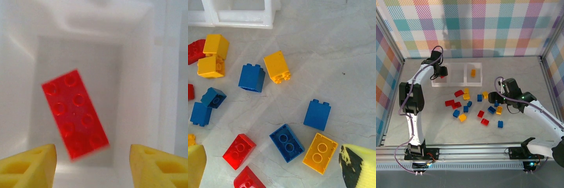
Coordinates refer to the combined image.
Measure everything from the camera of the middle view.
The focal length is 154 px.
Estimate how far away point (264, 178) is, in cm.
25.0
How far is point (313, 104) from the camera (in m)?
0.23
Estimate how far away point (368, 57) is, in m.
0.24
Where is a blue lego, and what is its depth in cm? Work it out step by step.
Location: (286, 142)
Edge pixels: (277, 129), (296, 156)
Span in pixels = √((296 − 277)² + (156 − 129)²) = 33 px
Real span ≈ 4.8 cm
Distance = focal length × real span / span in pixels = 154 × 4.8 / 33 = 22.4 cm
